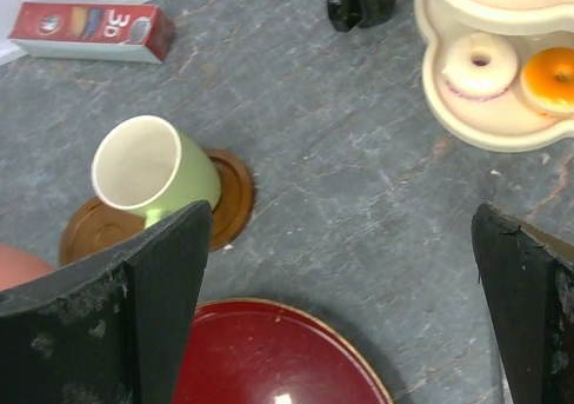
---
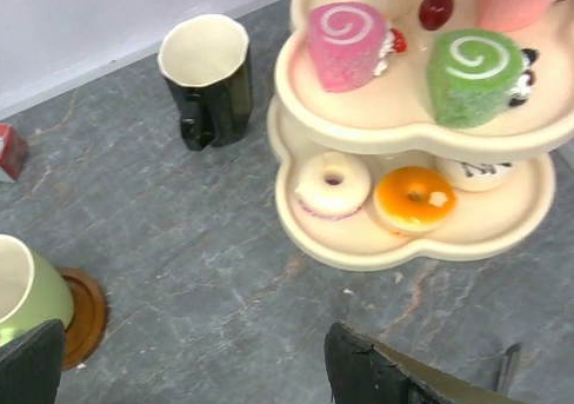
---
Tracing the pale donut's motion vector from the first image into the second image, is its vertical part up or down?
Down
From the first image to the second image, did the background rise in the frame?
No
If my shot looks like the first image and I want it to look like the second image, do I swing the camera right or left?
Right
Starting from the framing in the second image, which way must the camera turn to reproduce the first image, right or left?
Left
